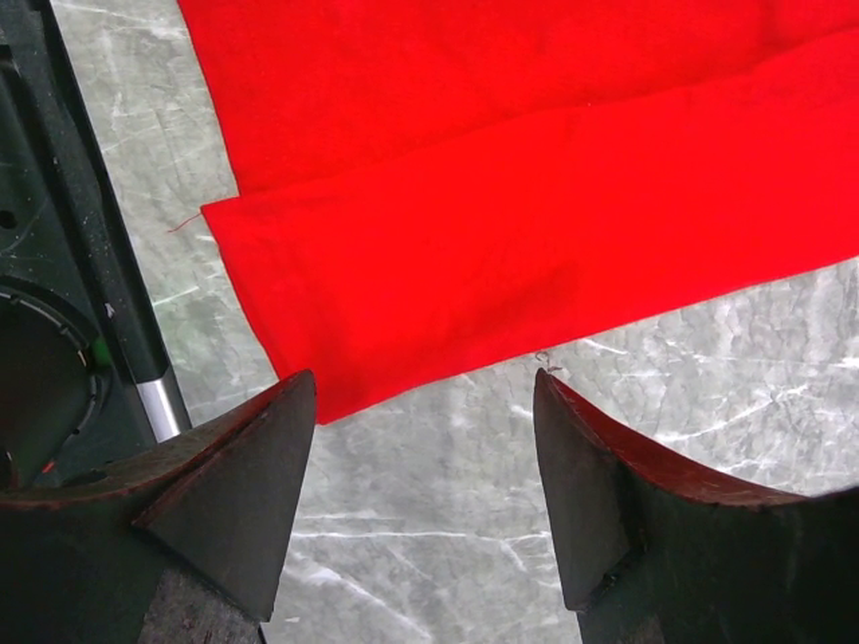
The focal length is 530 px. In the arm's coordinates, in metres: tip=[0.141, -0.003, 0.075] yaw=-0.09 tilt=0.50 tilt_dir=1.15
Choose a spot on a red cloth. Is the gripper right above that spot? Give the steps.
Red cloth: pixel (481, 181)
Going straight down, the gripper lands at: (398, 298)
Gap right in the image ~ 0.032 m
Gap up in the image ~ 0.045 m
Image right, in the arm's axes = (cos(yaw), sin(yaw)) = (cos(-0.09), sin(-0.09)) = (0.996, -0.090)
Image up, in the arm's axes = (-sin(yaw), cos(yaw)) = (0.090, 0.996)
Move = gap right * image right + gap up * image up = 0.032 * (0.996, -0.090) + 0.045 * (0.090, 0.996) = (0.036, 0.042) m
Goal = tip + move = (0.141, -0.003) + (0.036, 0.042) = (0.177, 0.039) m
Distance to move = sqrt(0.036**2 + 0.042**2) = 0.055 m
Lined up (within 0.02 m)? 0.055 >= 0.02, so no
